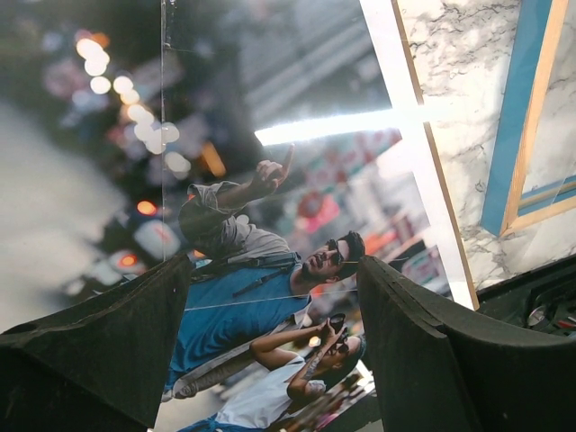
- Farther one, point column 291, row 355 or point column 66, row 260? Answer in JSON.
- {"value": "point column 291, row 355"}
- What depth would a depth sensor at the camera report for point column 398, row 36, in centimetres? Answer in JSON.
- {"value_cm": 19.7}
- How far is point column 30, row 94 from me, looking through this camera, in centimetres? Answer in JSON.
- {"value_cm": 14.9}
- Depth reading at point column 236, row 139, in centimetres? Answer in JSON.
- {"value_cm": 19.0}
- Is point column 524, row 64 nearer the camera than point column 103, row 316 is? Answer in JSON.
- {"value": false}
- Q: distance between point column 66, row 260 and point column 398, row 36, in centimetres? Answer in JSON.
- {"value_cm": 22.0}
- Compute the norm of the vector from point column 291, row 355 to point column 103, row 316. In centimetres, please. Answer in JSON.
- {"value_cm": 22.3}
